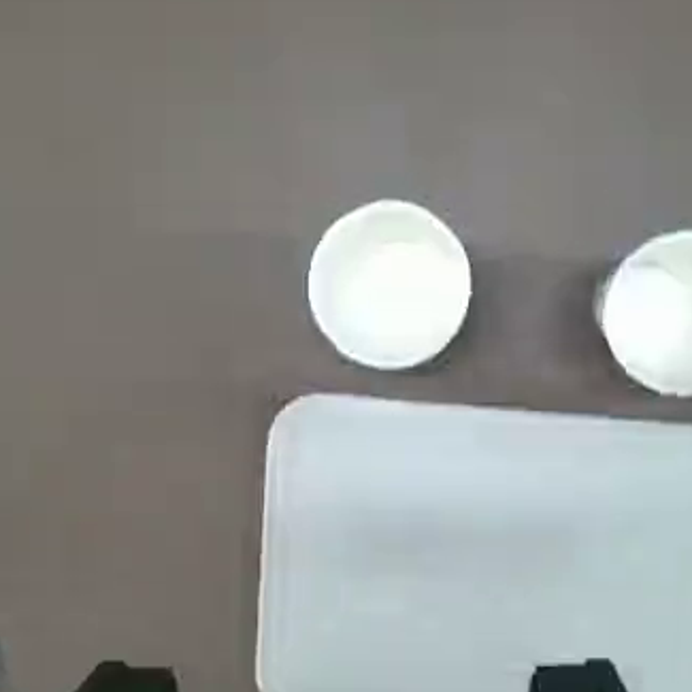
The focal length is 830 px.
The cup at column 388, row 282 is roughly eight centimetres across.
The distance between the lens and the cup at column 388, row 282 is fifty centimetres.
